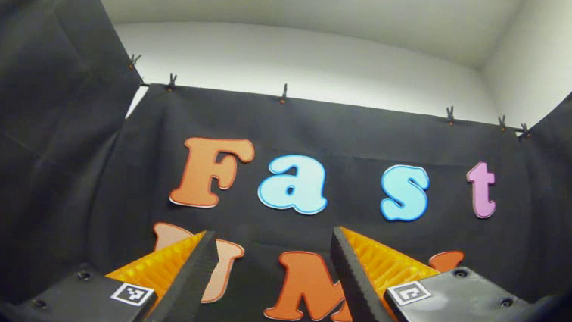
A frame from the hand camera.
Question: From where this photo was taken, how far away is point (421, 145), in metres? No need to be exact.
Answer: 0.91

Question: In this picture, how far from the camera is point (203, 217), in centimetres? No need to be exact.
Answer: 75

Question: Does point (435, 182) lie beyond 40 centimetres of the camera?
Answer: Yes

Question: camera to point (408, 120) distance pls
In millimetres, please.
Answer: 980

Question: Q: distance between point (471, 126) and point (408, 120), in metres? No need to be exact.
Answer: 0.43

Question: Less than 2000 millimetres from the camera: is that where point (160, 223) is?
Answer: Yes

